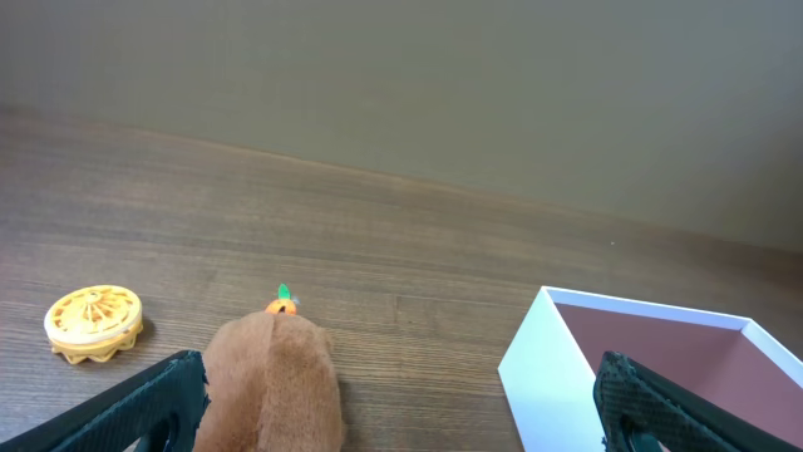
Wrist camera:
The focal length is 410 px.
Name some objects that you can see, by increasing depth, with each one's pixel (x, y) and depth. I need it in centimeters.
brown plush toy: [272, 378]; 19.1 cm
yellow round container: [98, 322]; 25.5 cm
white box: [547, 372]; 26.2 cm
small orange carrot toy: [284, 303]; 27.8 cm

